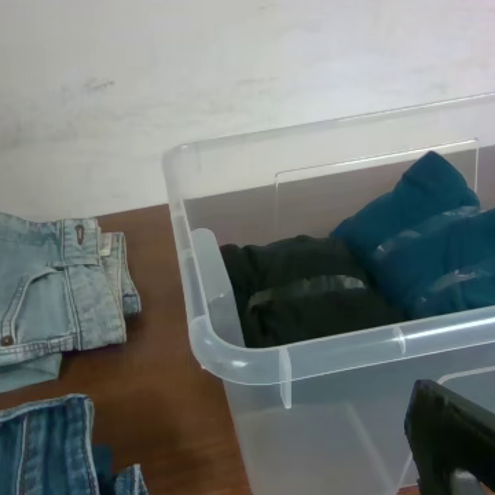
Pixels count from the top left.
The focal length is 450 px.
Prompt: left or right for the black garment at pixel (307,297)
Use a full sentence.
Response: The lateral correction needed for the black garment at pixel (307,297) is to the right.

Prompt: Is the denim at pixel (22,296) sitting left or right of the fingertips? Use a full sentence.
Response: With the gripper as reference, the denim at pixel (22,296) sits to the left.

Prompt: Please tell me the depth of the black garment at pixel (307,297) as seen from the camera. Use a full sentence.
Response: Seen from the camera, the black garment at pixel (307,297) lies at a depth of 313 millimetres.

